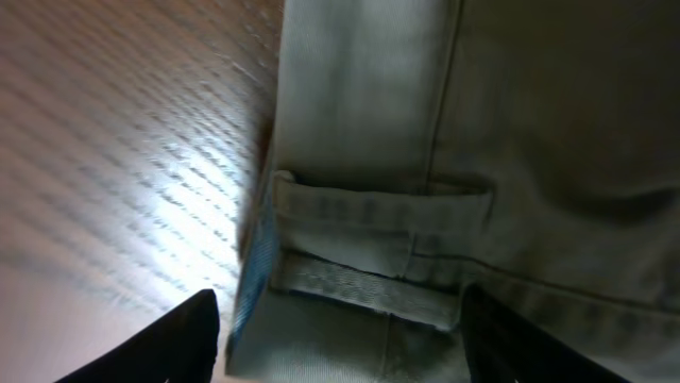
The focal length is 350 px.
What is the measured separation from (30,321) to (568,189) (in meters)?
0.171

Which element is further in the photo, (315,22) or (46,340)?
(46,340)

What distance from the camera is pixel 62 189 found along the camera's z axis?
9.7 cm

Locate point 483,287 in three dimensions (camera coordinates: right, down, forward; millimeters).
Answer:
(44, 29, 102)

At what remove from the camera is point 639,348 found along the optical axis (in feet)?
0.330

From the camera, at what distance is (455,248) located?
9.9 centimetres

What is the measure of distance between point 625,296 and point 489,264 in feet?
0.133

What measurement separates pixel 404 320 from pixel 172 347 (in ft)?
0.211

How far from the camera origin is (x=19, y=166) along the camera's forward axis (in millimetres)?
94

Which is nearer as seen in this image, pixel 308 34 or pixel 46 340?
pixel 308 34

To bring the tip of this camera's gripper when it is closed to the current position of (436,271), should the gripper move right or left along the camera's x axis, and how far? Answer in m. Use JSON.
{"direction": "right", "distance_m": 0.029}

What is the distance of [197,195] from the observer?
0.100m

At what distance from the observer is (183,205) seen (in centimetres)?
10.1

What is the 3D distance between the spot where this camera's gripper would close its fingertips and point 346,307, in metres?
0.011

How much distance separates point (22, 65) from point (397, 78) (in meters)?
0.094

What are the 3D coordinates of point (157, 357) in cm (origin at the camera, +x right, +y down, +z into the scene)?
(-3.3, 3.1, 6.3)

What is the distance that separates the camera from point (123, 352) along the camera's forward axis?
0.201ft

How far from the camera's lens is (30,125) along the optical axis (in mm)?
90

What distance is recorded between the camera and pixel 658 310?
0.098 m

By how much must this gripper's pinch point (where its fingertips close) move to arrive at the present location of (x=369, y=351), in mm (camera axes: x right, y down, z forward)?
(10, 14, 8)

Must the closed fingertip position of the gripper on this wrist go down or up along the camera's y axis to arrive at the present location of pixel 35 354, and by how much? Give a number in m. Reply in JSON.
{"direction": "down", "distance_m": 0.021}

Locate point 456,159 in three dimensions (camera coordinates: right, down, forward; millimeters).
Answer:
(33, -8, 94)

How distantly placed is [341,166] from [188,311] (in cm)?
5.2

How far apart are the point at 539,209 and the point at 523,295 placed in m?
0.027

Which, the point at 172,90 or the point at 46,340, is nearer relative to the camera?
the point at 172,90
